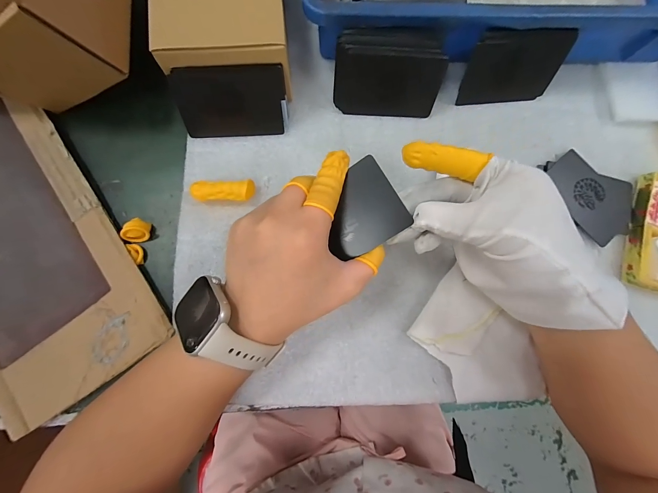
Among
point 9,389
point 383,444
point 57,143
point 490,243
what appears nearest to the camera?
point 490,243

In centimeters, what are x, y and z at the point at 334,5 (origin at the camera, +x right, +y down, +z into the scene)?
(0.4, -18.7, 22.4)

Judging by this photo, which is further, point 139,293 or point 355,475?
point 355,475

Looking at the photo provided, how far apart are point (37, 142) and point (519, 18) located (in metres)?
0.41

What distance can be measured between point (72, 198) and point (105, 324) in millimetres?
109

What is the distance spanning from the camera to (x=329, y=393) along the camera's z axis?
23.9 cm

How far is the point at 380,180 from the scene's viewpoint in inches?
7.45

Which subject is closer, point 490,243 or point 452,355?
point 490,243

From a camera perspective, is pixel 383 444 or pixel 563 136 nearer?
pixel 563 136

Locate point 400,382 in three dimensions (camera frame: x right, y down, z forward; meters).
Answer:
(0.060, 0.114, 0.243)

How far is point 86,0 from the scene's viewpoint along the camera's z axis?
207 mm

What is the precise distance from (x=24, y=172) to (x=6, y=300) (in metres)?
0.10

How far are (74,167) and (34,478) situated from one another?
0.740 feet

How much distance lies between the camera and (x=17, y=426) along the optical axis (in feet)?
0.71

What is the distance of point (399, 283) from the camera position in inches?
10.20

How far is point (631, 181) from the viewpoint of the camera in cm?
28.3

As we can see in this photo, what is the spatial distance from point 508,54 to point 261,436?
0.49 metres

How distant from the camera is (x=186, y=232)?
24.5 centimetres

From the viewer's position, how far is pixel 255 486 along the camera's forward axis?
0.35 meters

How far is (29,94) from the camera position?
24.1 centimetres

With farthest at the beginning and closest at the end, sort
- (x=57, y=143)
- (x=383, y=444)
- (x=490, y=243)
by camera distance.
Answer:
(x=383, y=444)
(x=57, y=143)
(x=490, y=243)

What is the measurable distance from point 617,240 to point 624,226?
0.052 ft

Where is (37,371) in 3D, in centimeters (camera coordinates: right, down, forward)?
(-22.5, 9.7, 22.3)
